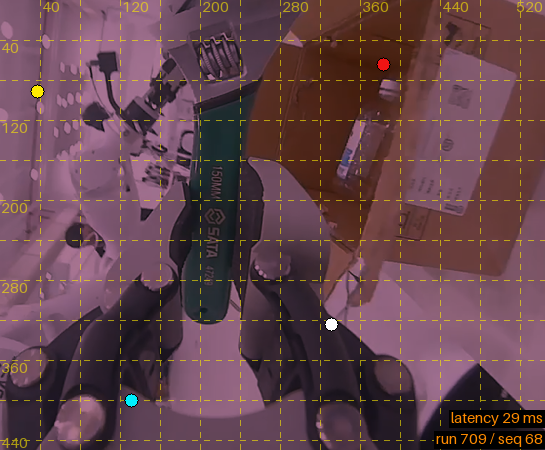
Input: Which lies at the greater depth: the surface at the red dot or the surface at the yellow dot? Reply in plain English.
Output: The surface at the yellow dot is further away.
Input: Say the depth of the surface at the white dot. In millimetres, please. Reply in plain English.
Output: It's about 80 millimeters away.
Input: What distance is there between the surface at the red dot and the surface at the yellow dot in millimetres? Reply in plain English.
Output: Around 7625 millimeters, point to point.
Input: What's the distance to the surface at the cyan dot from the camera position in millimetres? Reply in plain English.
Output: Close to 62 millimeters.
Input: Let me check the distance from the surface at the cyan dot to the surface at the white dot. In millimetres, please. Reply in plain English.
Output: My estimate is 43 millimeters.
